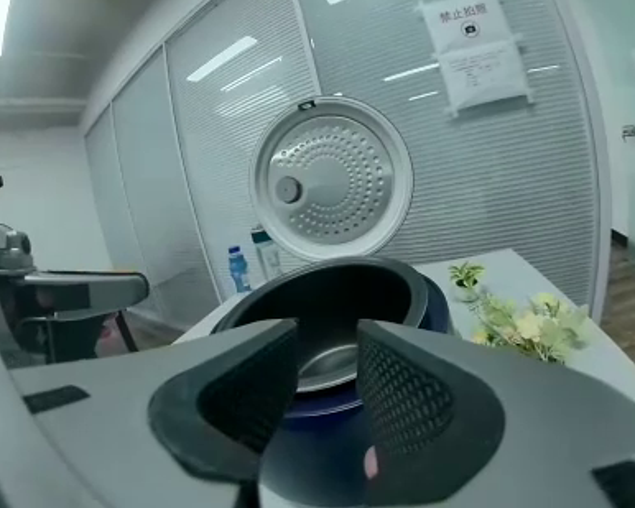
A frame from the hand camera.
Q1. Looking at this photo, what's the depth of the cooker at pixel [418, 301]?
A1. ~23.4 cm.

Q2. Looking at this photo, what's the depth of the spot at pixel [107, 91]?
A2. ~174.6 cm.

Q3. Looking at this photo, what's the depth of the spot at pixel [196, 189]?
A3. ~153.7 cm.

